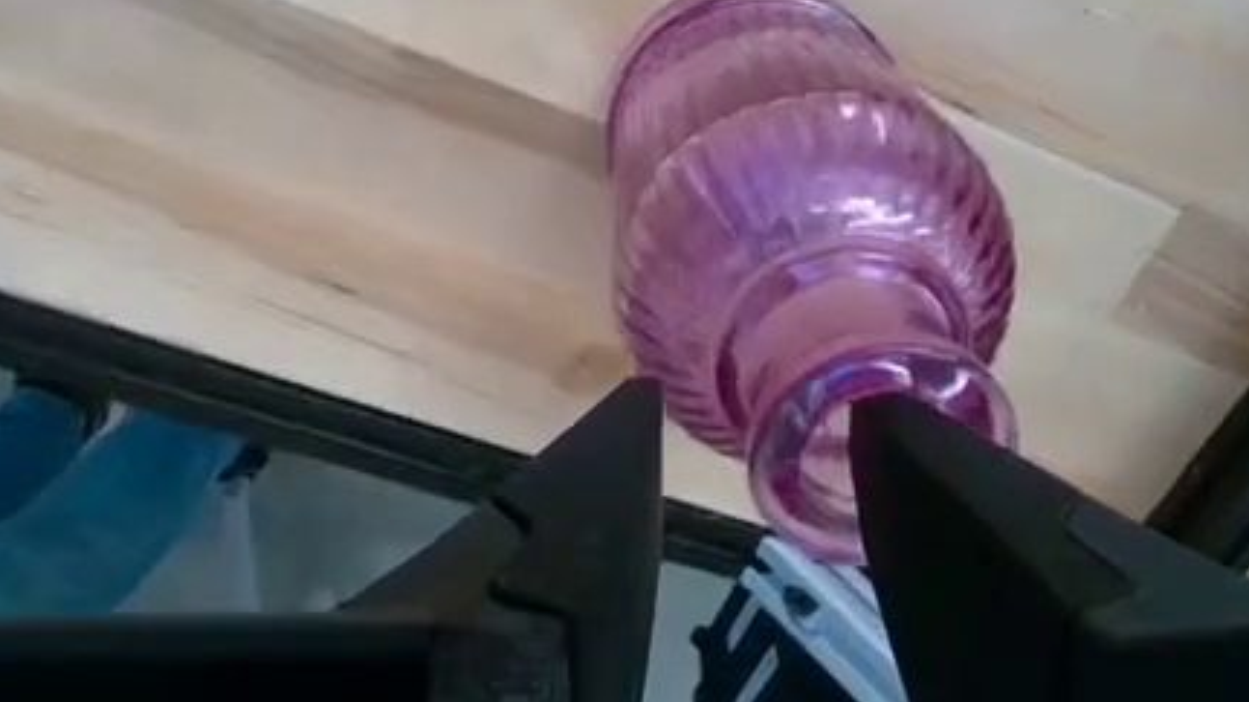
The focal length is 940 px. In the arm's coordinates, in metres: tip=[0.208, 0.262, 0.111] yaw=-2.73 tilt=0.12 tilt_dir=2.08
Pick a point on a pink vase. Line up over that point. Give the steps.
Pink vase: at (812, 253)
Where the gripper would land: (775, 408)
Error right in the picture: about 0.006 m
Error up in the picture: about 0.009 m
Picture right, in the arm's axes = (cos(yaw), sin(yaw)) = (cos(-2.73), sin(-2.73)) = (-0.916, -0.400)
Picture up, in the arm's axes = (-sin(yaw), cos(yaw)) = (0.400, -0.916)
Move = error right * picture right + error up * picture up = 0.006 * (-0.916, -0.400) + 0.009 * (0.400, -0.916) = (-0.002, -0.011) m
New position = tip + move = (0.208, 0.262) + (-0.002, -0.011) = (0.206, 0.251) m
Length of the move = sqrt((-0.002)^2 + (-0.011)^2) = 0.011 m
Lined up before moving (within 0.02 m)? 0.011 < 0.02, so yes
